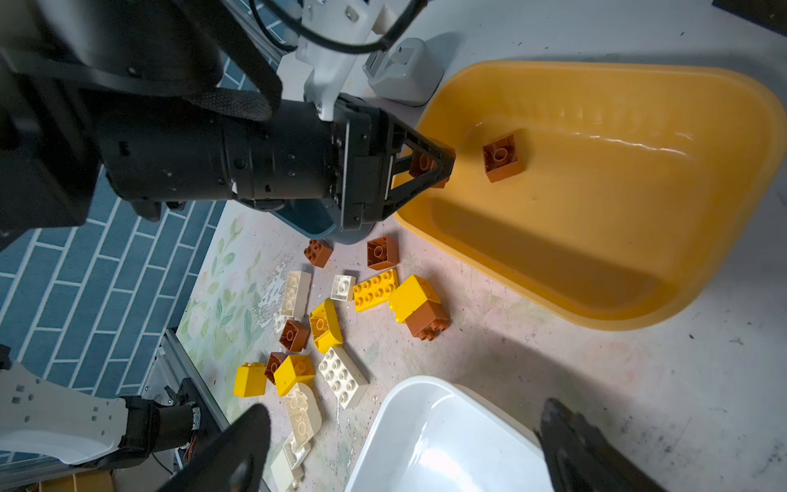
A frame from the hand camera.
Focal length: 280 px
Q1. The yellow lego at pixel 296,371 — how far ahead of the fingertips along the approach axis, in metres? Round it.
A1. The yellow lego at pixel 296,371 is 0.20 m ahead.

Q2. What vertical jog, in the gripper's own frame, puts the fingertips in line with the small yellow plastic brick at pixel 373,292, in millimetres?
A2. The up/down move of the end effector in its own frame that lines it up with the small yellow plastic brick at pixel 373,292 is 104 mm down.

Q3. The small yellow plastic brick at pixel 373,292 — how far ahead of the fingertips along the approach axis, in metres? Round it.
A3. The small yellow plastic brick at pixel 373,292 is 0.23 m ahead.

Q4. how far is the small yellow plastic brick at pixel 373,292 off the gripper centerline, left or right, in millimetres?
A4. It's 29 mm left.

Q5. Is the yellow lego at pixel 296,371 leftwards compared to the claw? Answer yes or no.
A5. yes

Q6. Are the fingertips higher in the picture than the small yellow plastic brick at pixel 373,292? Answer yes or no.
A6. No.

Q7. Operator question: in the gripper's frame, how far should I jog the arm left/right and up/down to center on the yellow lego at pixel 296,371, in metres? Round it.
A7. The sideways and vertical offset from the gripper's axis to the yellow lego at pixel 296,371 is 0.13 m left and 0.20 m down.

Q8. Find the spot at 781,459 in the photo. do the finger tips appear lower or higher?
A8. The finger tips are higher in the photo.

